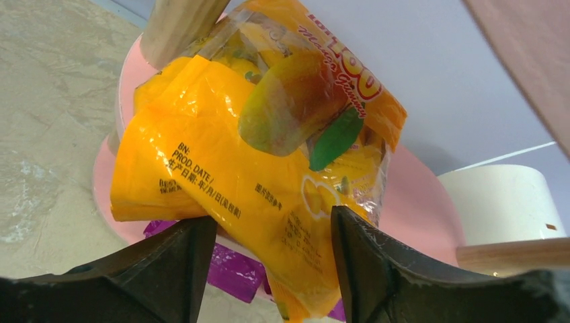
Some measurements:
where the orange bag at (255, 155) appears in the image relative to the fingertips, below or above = above
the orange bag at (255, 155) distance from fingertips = 5 centimeters
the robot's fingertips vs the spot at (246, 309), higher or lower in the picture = higher
